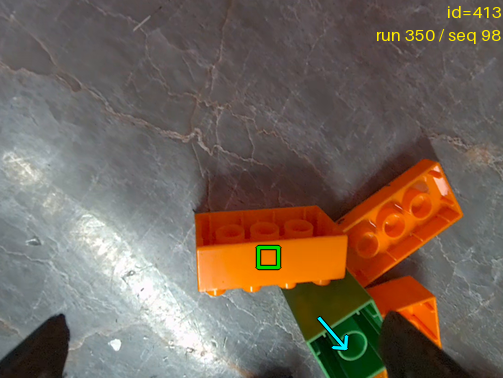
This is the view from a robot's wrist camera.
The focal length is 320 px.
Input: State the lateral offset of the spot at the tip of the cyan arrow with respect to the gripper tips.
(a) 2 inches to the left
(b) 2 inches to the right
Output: b
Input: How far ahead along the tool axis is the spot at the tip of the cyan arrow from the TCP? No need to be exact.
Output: 1 inch.
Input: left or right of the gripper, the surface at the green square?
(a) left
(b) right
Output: b
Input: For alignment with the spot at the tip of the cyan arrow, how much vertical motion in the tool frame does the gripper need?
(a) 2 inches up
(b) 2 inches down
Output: b
